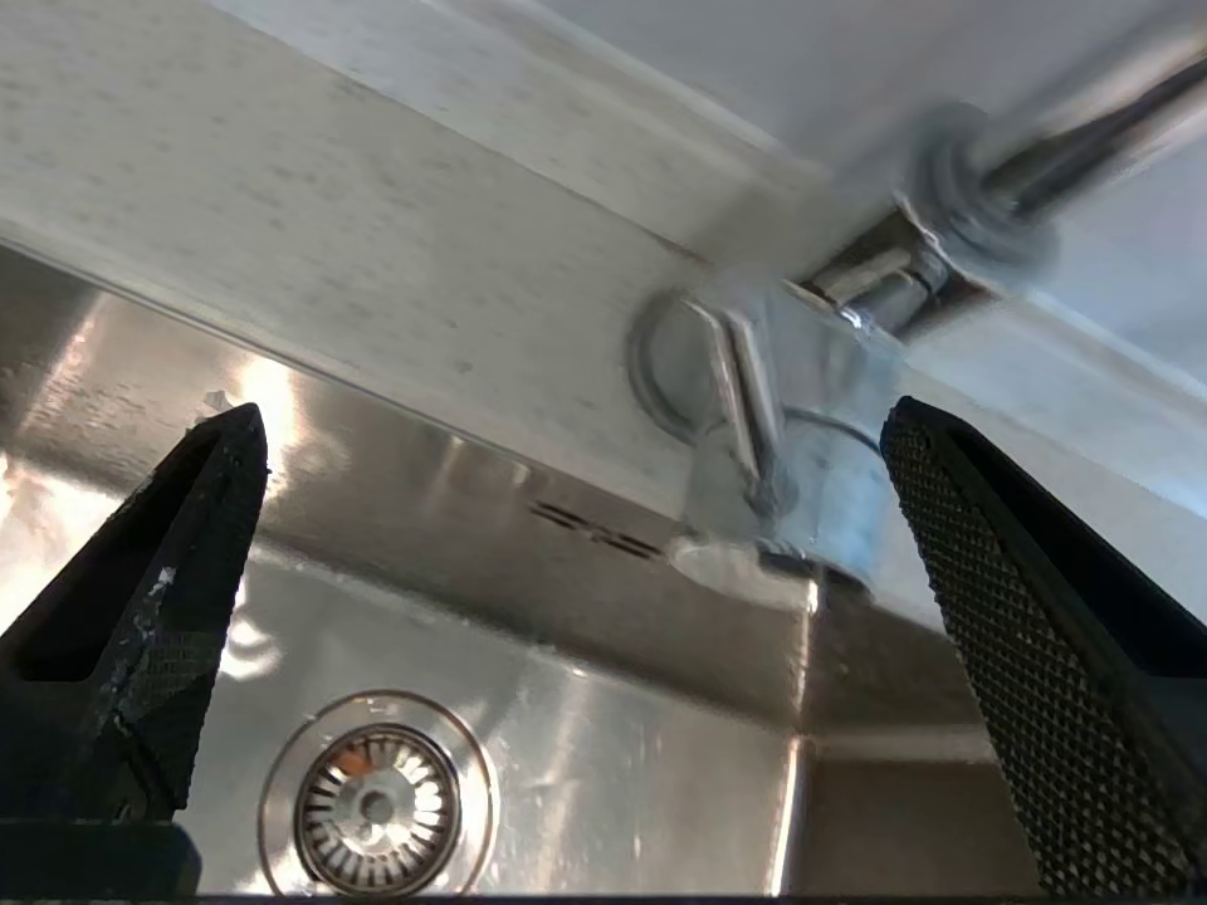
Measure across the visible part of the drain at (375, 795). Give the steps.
Physical size ≈ 12.3 cm
Opposite edges: (264, 795), (492, 795)
Apparent size = 492 − 264 = 228 px
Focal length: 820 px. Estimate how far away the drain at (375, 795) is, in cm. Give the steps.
Distance from the camera = focal length × physical size ÷ apparent size = 820 × 12.3 ÷ 228 = 44.2 cm
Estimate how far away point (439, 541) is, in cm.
37.2
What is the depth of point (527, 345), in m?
0.274
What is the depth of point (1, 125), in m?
0.227
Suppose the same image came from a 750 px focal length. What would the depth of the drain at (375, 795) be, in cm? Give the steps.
Distance from the camera = focal length × physical size ÷ apparent size = 750 × 12.3 ÷ 228 = 40.5 cm
